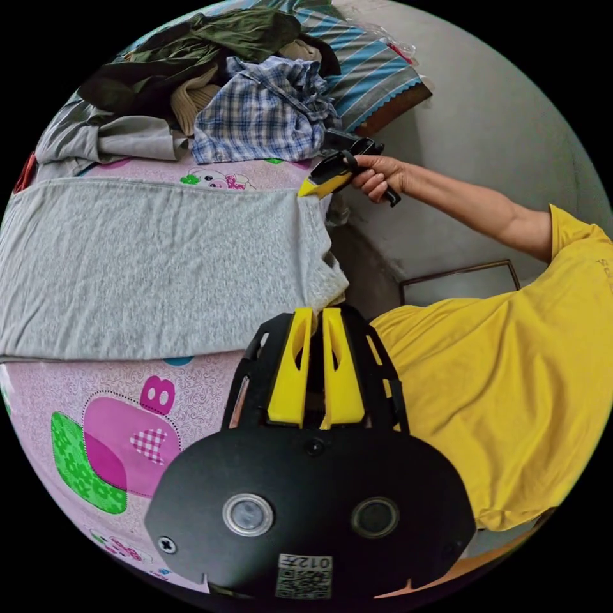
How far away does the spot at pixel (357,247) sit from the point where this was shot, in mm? 2092 mm
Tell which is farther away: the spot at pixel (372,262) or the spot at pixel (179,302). The spot at pixel (372,262)
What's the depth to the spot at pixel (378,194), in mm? 292 mm
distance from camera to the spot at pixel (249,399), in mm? 66 mm
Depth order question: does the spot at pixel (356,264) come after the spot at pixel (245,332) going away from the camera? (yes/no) Yes
